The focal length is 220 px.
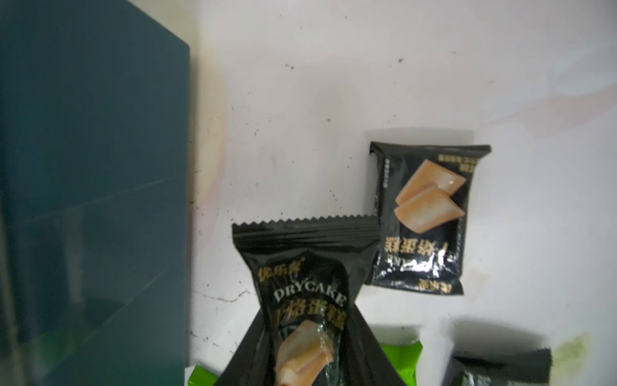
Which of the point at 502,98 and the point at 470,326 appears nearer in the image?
the point at 502,98

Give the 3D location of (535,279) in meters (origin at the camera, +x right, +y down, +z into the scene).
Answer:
(0.124, 0.045, 0.116)

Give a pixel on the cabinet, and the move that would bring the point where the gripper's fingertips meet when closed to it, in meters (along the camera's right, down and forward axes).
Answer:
[94,167], offset (-0.071, -0.058, -0.024)

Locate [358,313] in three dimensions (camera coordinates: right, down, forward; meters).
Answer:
(0.021, 0.046, 0.086)

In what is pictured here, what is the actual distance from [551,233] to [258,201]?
15.6 cm

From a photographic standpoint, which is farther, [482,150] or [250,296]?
[250,296]

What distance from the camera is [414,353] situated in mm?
127

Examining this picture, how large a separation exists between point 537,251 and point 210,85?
0.192 meters

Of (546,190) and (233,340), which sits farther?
(233,340)

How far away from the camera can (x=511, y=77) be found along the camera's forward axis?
0.331 ft

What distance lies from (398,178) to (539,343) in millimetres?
125

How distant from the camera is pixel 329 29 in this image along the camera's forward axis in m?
0.106

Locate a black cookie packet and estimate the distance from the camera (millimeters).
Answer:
(300, 267), 65 millimeters

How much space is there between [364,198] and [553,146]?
92mm

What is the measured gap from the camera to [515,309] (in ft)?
0.395

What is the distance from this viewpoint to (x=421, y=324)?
0.424 ft

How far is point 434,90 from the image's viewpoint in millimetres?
106

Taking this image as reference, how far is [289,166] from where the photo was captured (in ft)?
0.393

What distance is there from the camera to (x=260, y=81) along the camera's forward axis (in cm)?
11.4
